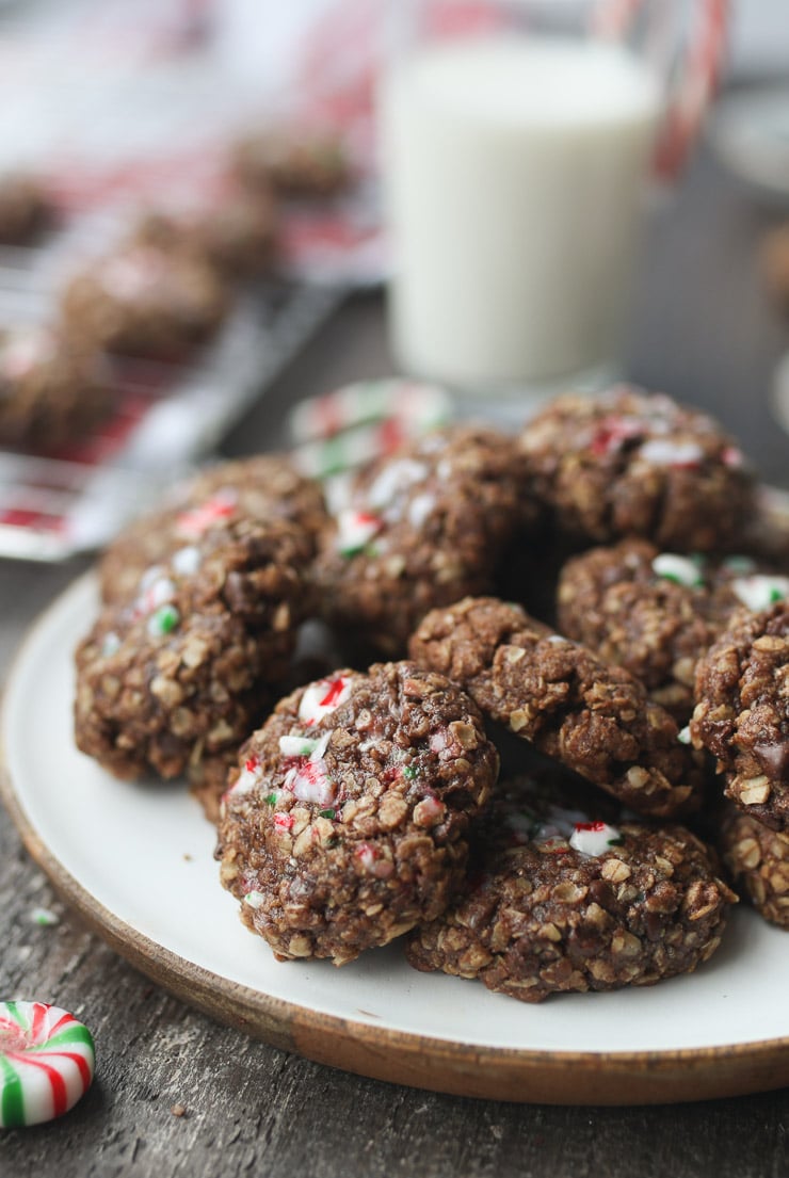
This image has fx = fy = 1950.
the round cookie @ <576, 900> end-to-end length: 5.6cm
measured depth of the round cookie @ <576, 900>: 34.0cm
